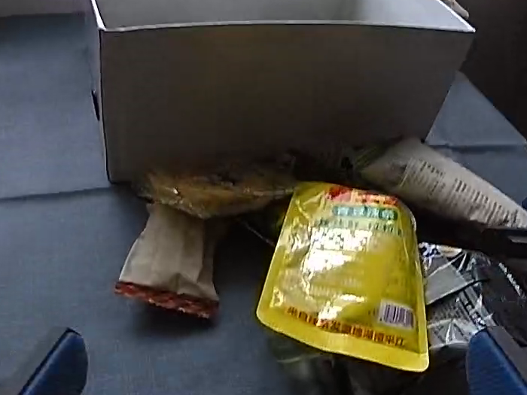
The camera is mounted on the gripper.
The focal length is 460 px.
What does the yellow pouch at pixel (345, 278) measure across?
8.4 cm.
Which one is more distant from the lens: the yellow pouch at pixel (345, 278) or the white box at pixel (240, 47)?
The white box.
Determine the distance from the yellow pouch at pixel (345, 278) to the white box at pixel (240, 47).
15.0 cm.
